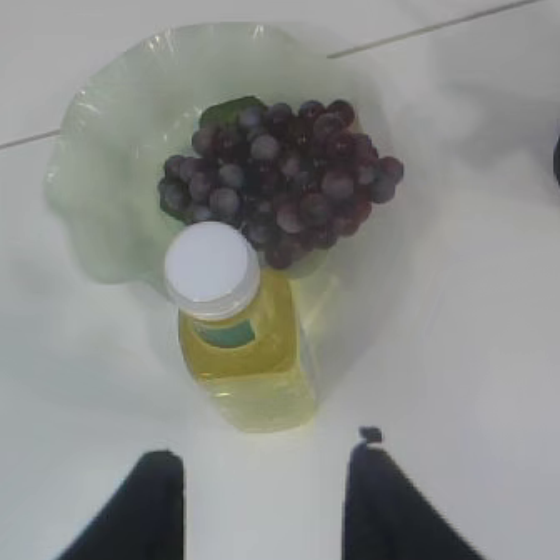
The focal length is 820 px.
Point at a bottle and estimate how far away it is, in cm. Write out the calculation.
Position in the image: (240, 334)
Opposite edges: (181, 342), (296, 312)
Apparent size = √((296 - 181)² + (342 - 312)²) = 119 px
Actual size ≈ 6.0 cm
Depth = focal length · actual size / apparent size = 820 · 6.0 / 119 = 41.3 cm
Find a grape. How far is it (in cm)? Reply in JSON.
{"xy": [337, 185], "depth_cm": 47.2}
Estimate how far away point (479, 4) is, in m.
0.63
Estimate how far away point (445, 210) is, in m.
0.56
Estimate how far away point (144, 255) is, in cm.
57.1
